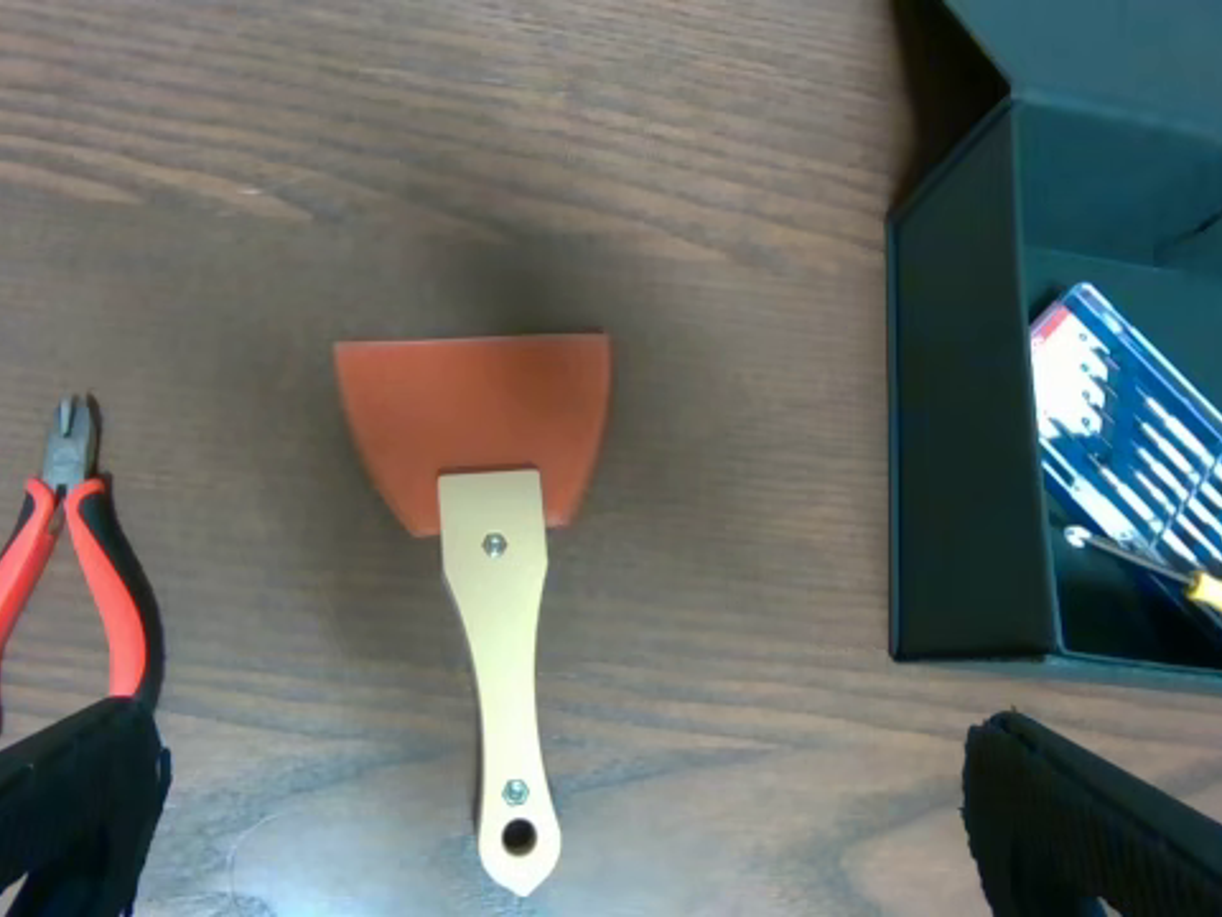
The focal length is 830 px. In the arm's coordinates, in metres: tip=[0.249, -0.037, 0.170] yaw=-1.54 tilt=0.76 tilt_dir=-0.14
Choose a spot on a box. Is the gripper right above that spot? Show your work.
Box: at (1159, 174)
Going straight down, the gripper lands at: (476, 725)
Error right in the image ≈ 0.232 m
Error up in the image ≈ 0.191 m
Image right, in the arm's axes = (cos(yaw), sin(yaw)) = (cos(-1.54), sin(-1.54)) = (0.031, -1.000)
Image up, in the arm's axes = (-sin(yaw), cos(yaw)) = (1.000, 0.031)
Move = error right × image right + error up × image up = 0.232 × (0.031, -1.000) + 0.191 × (1.000, 0.031) = (0.198, -0.226) m
Target = tip + move = (0.249, -0.037) + (0.198, -0.226) = (0.447, -0.263) m
Length of the move = √(0.198² + (-0.226)²) = 0.300 m
Lined up (within 0.02 m)? 0.300 ≥ 0.02, so no
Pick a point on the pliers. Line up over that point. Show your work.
Pliers: at (67, 485)
Going straight down, the gripper lands at: (476, 725)
Error right in the image ≈ -0.131 m
Error up in the image ≈ 0.069 m
Image right, in the arm's axes = (cos(yaw), sin(yaw)) = (cos(-1.54), sin(-1.54)) = (0.031, -1.000)
Image up, in the arm's axes = (-sin(yaw), cos(yaw)) = (1.000, 0.031)
Move = error right × image right + error up × image up = -0.131 × (0.031, -1.000) + 0.069 × (1.000, 0.031) = (0.065, 0.133) m
Target = tip + move = (0.249, -0.037) + (0.065, 0.133) = (0.314, 0.096) m
Length of the move = √(0.065² + 0.133²) = 0.148 m
Lined up to begin with (within 0.02 m)? 0.148 ≥ 0.02, so no
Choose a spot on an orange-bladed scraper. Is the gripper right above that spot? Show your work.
Orange-bladed scraper: at (474, 408)
Going straight down, the gripper lands at: (476, 725)
Error right in the image ≈ -0.005 m
Error up in the image ≈ 0.103 m
Image right, in the arm's axes = (cos(yaw), sin(yaw)) = (cos(-1.54), sin(-1.54)) = (0.031, -1.000)
Image up, in the arm's axes = (-sin(yaw), cos(yaw)) = (1.000, 0.031)
Move = error right × image right + error up × image up = -0.005 × (0.031, -1.000) + 0.103 × (1.000, 0.031) = (0.103, 0.008) m
Target = tip + move = (0.249, -0.037) + (0.103, 0.008) = (0.352, -0.029) m
Length of the move = √(0.103² + 0.008²) = 0.103 m
Lined up (within 0.02 m)? 0.103 ≥ 0.02, so no
